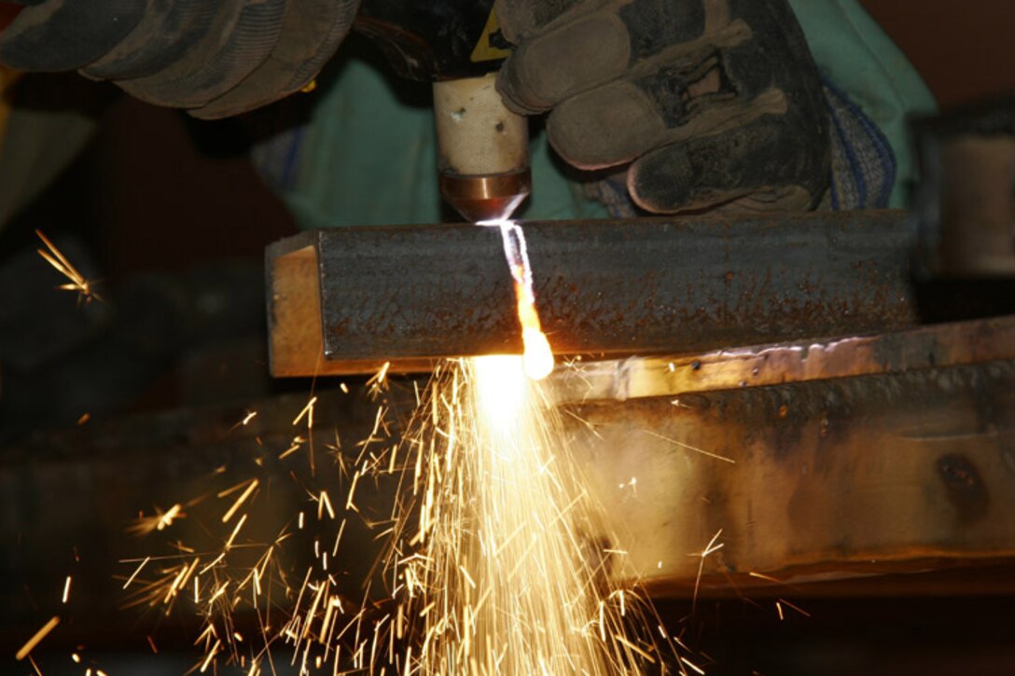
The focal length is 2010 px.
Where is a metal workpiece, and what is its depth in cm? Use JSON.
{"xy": [581, 287], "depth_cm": 81.6}
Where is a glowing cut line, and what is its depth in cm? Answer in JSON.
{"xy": [525, 299], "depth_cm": 80.5}
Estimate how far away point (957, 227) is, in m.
0.563
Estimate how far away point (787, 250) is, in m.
0.846
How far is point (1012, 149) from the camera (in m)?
0.563
